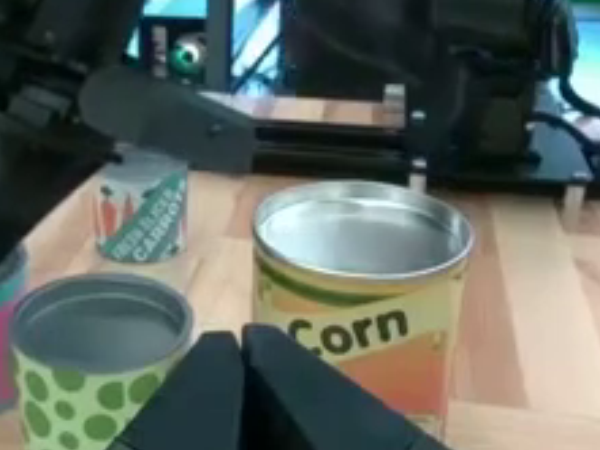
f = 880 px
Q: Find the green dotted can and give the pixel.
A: x=101, y=389
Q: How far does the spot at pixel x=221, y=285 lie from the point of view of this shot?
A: I'd say 52.9cm.
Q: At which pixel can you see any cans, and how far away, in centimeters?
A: x=343, y=318, 26.3cm
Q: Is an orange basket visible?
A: No
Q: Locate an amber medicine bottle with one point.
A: I don't see the amber medicine bottle anywhere in the frame.
